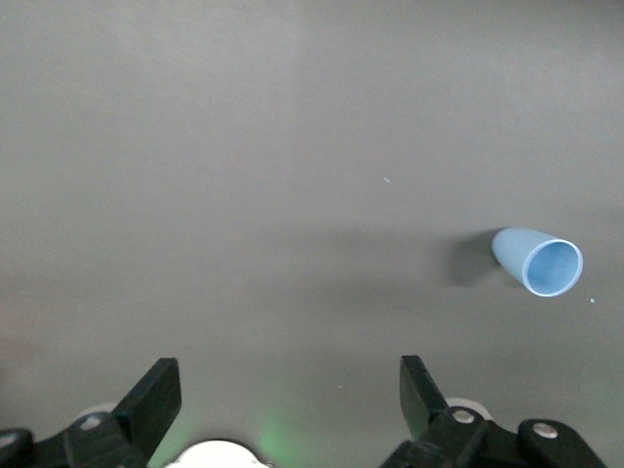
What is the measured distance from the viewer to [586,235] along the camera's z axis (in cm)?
58.3

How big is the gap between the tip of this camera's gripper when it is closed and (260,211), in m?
0.390

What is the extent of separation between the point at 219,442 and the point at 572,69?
2.571 ft

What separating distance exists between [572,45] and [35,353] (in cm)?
88.8

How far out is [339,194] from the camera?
53.6 centimetres

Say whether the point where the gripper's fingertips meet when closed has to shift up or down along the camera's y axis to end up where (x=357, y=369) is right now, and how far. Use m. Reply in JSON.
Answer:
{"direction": "down", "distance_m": 0.152}

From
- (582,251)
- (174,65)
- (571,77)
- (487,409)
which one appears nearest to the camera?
(174,65)

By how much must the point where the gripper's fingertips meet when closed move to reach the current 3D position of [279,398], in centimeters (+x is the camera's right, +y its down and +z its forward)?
(-4.9, 20.2, 45.8)

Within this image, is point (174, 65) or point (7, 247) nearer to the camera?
point (174, 65)

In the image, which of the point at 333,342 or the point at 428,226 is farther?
the point at 333,342

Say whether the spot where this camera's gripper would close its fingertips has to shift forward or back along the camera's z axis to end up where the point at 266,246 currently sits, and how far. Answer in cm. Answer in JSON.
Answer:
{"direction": "forward", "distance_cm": 38.5}

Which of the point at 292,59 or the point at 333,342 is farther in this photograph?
the point at 333,342

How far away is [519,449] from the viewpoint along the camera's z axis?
0.098 m

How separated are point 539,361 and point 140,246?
670mm

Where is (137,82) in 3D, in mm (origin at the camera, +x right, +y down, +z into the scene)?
(-226, -199, 478)

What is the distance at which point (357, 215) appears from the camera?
547mm

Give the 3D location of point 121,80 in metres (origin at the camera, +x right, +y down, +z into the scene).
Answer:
(-0.246, -0.201, 0.476)

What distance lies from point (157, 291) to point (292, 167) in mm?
269

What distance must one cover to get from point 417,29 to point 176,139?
0.346 metres

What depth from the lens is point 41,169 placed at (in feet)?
1.635

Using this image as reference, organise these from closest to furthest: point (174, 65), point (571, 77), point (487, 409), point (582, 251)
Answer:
1. point (174, 65)
2. point (571, 77)
3. point (582, 251)
4. point (487, 409)

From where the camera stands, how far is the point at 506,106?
1.706ft

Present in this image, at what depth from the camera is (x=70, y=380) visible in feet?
1.923

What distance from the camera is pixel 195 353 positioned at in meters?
0.589

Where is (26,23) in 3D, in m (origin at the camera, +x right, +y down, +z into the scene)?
(-0.347, -0.258, 0.453)

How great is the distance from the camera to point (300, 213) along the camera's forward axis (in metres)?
0.539

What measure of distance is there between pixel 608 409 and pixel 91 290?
0.900 metres
